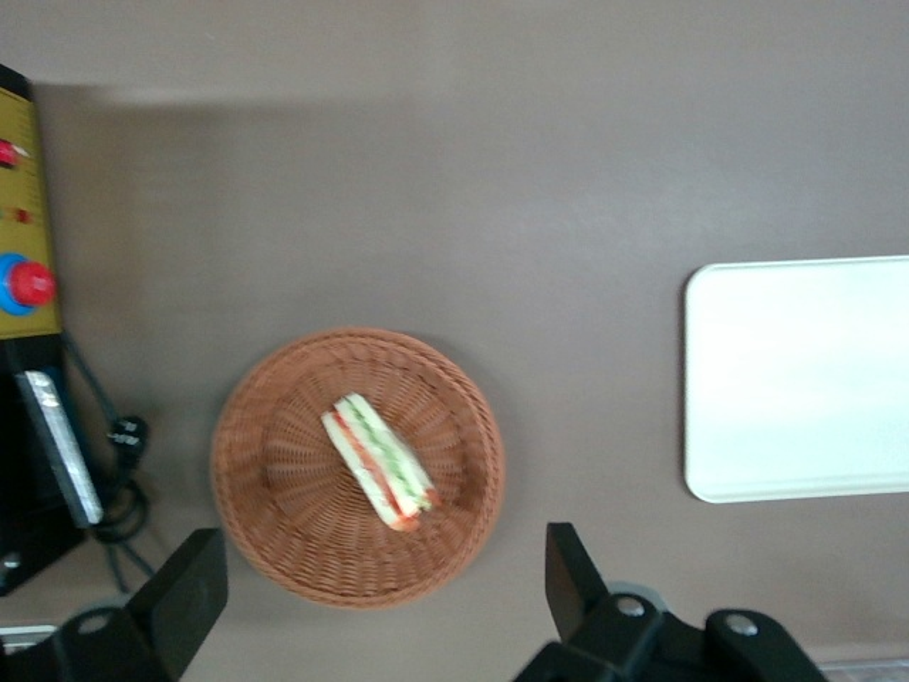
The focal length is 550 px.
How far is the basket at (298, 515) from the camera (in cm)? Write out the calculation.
Actual size ≈ 29.3 cm
Edges: (212, 468), (503, 468)
Size in pixels = 503 - 212 = 291 px
Depth = focal length × actual size / size in pixels = 550 × 29.3 / 291 = 55.4 cm
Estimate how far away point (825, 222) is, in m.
0.596
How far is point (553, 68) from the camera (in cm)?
57.1
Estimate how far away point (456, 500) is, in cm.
59.8
